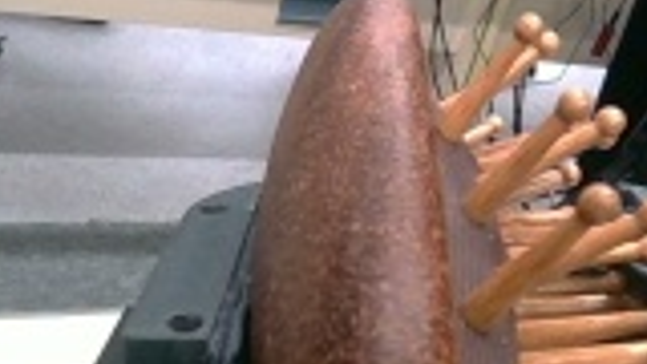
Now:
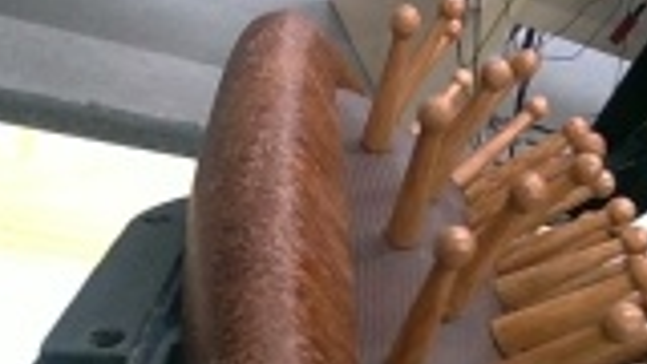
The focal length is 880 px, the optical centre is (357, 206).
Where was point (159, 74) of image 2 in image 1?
[158, 178]
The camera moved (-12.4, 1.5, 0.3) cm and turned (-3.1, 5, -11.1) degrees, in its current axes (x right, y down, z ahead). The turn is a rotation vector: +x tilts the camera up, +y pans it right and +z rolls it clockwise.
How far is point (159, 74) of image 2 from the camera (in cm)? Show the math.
Same point in image 1: (158, 178)
Lens distortion: small
With the camera's turn undone = (158, 178) rotated by (3.1, -5, 11.1) degrees = (89, 83)
Shift in x = 89 - 159 = -70 px
Pixels from centre = 89 - 357 = -268 px
Depth = (focal length * move right - pixels from centre * move ahead) / shift = (880 * (-12.4) - (-268) * 0.3) / (-70) = (-10912 - (-80.4)) / (-70) = -10831.6 / (-70) = 154.7 cm
